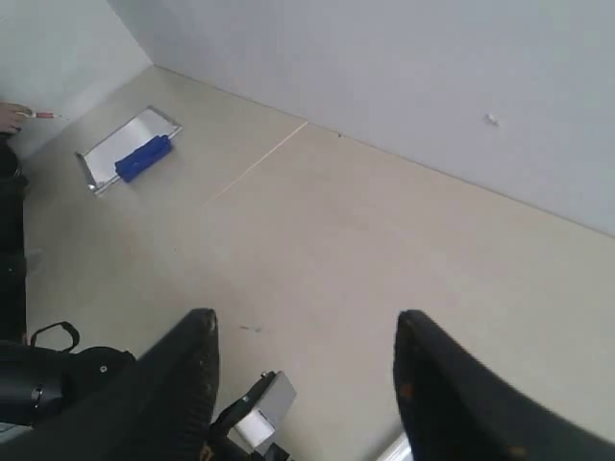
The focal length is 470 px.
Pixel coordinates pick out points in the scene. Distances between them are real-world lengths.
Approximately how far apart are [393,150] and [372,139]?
0.053m

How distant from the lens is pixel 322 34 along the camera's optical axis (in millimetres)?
694

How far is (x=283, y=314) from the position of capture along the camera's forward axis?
63.7 cm

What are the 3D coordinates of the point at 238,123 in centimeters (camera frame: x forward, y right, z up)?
(117.6, -16.7, 22.0)

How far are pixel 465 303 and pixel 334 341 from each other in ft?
0.514

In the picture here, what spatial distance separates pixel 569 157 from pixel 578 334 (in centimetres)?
16.8

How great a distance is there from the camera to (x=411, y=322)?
0.352 ft

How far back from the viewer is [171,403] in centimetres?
8.3

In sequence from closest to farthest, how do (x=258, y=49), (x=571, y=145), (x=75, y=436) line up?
(x=75, y=436)
(x=571, y=145)
(x=258, y=49)

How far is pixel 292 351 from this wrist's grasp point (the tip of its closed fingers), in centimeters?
48.6

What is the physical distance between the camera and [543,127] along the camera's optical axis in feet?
1.519

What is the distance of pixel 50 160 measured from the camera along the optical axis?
174.3 cm

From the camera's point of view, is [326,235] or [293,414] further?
[326,235]

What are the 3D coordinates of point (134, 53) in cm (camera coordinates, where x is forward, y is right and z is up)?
(206.5, -74.4, 68.6)

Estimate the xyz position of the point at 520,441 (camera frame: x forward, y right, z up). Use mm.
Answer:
(66, 29, -31)

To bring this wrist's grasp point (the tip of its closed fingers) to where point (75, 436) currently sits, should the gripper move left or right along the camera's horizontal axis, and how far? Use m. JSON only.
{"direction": "left", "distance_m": 0.031}

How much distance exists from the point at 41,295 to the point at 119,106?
1.028 metres

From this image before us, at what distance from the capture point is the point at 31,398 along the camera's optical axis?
0.346m

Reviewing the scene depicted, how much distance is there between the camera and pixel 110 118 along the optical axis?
5.833ft

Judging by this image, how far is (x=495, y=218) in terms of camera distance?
0.588 meters

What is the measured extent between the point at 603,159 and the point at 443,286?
210mm

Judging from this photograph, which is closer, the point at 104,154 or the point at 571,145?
the point at 571,145

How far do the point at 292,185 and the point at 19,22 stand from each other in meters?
1.596

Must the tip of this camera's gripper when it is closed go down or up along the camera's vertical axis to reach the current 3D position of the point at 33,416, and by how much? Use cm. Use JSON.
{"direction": "down", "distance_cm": 11.6}

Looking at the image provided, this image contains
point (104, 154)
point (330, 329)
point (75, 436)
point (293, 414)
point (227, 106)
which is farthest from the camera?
point (104, 154)

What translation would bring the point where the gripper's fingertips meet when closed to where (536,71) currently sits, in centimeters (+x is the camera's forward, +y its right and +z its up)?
(30.2, 20.4, 15.6)

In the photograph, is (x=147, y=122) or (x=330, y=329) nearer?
(x=330, y=329)
